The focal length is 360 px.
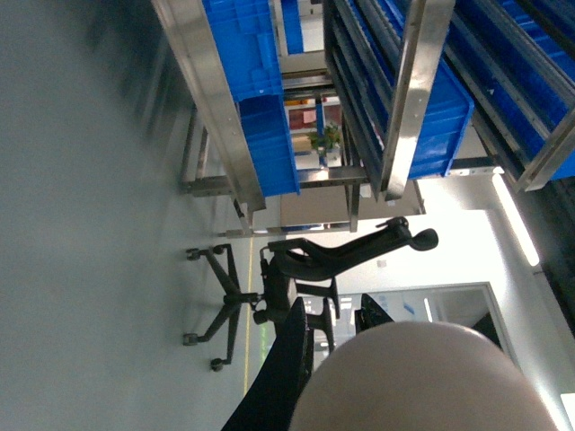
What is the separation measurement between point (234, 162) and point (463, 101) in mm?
786

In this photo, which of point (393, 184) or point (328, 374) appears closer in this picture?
point (328, 374)

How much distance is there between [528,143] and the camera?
147.9cm

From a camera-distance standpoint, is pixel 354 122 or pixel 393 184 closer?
pixel 393 184

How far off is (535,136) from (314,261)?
104.8 centimetres

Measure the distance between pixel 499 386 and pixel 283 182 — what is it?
1.402 m

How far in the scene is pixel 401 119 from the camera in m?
1.140

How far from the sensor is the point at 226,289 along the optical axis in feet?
5.925

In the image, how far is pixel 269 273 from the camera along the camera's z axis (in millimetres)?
1672

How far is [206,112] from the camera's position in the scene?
1.083 m

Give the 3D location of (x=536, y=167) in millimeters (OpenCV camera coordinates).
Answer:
(922, -218, 1383)

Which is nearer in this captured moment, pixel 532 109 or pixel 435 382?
pixel 435 382

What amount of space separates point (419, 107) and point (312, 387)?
3.787 ft

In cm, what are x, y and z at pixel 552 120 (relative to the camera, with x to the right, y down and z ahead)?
(95.1, -38.6, 134.1)

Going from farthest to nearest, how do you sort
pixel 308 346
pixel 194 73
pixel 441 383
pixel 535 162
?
pixel 535 162
pixel 194 73
pixel 308 346
pixel 441 383

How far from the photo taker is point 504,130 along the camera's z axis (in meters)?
1.566

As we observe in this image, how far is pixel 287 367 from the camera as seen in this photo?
0.293 ft

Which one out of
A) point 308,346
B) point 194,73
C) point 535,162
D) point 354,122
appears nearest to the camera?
point 308,346

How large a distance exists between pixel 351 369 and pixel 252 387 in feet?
0.083

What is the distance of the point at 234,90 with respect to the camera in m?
1.087

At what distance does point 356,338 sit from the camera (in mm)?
87

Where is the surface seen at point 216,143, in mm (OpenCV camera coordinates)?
(-267, -269, 1203)
